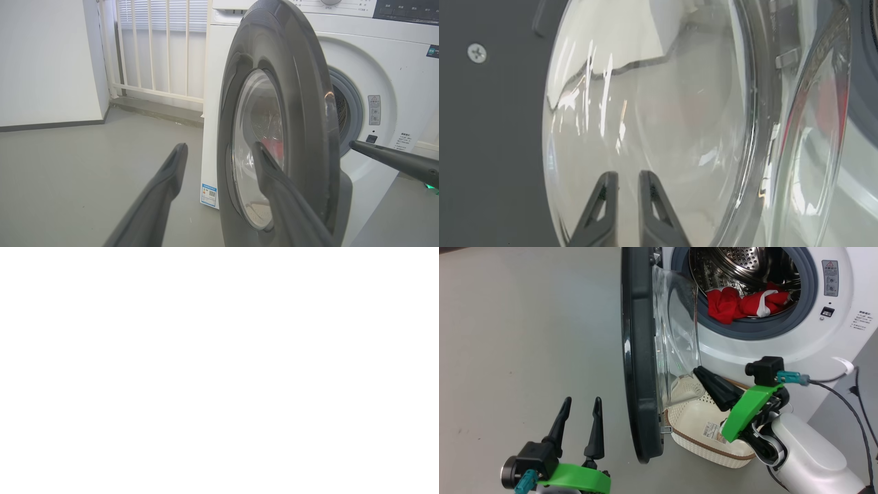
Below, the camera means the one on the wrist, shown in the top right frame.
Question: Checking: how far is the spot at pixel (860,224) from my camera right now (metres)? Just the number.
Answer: 0.470

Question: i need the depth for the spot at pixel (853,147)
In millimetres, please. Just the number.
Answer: 442

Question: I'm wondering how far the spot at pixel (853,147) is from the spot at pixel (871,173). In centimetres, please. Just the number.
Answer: 4.0

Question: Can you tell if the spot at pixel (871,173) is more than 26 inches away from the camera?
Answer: Nope

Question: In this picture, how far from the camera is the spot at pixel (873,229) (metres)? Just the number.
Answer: 0.452

